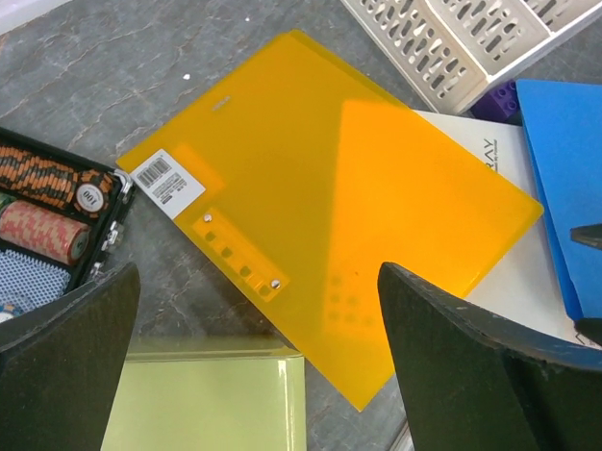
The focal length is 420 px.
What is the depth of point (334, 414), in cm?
38.7
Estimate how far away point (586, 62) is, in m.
0.479
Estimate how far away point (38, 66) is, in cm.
44.2
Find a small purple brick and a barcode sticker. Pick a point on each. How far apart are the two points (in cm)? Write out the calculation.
Small purple brick: pixel (495, 109), depth ~ 42.3 cm
Barcode sticker: pixel (173, 188), depth ~ 39.0 cm
Gap across the image ~ 33.4 cm
Depth gap = 42.3 - 39.0 = 3.3 cm
Straight-line distance = sqrt(gap across the image**2 + depth gap**2) = sqrt(33.4**2 + 3.3**2) = 33.6 cm
